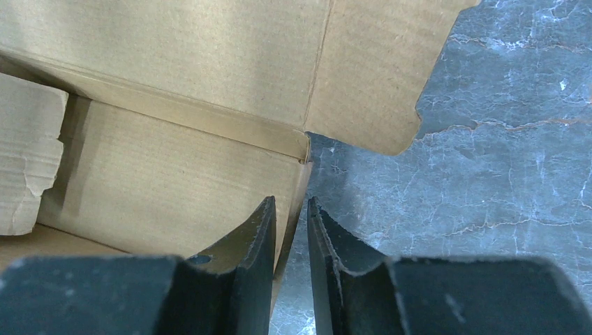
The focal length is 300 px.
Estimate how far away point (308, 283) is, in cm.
18.3
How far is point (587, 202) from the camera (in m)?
0.167
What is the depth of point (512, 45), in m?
0.170
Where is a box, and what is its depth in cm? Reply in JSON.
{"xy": [202, 80], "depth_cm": 13.2}
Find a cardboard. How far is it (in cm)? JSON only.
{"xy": [31, 101], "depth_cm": 16.6}
